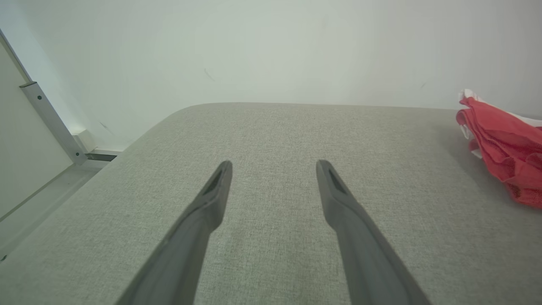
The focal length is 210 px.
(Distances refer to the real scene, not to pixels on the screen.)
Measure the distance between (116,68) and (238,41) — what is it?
1.355 ft

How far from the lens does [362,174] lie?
23.7 centimetres

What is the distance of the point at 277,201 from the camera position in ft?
0.707

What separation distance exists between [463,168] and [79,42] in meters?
0.969

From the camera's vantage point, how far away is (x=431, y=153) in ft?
0.853

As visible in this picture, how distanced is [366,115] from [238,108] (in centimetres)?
24.7

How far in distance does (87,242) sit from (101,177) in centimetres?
11.6

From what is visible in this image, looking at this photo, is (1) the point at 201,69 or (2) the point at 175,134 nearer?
(2) the point at 175,134

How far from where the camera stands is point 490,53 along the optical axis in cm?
46.6

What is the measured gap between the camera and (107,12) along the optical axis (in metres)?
0.542

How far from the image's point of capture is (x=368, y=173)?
0.779 ft

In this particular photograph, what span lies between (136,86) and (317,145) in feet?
2.170

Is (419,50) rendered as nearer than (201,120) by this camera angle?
No

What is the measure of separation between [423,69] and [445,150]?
0.365 meters

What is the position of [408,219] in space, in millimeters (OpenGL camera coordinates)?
(128, -55, -190)

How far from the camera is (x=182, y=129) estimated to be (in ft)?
1.213

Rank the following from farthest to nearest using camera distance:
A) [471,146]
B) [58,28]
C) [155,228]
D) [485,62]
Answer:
1. [58,28]
2. [485,62]
3. [471,146]
4. [155,228]

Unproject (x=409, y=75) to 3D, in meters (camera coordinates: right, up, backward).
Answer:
(0.358, 0.221, -0.526)

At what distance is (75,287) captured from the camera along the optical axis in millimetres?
164

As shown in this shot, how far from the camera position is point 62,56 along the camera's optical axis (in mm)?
636

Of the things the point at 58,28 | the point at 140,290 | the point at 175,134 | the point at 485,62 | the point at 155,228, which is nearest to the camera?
the point at 140,290

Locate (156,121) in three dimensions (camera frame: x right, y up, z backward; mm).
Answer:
(-405, 136, -721)

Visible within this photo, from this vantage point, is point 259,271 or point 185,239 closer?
point 185,239
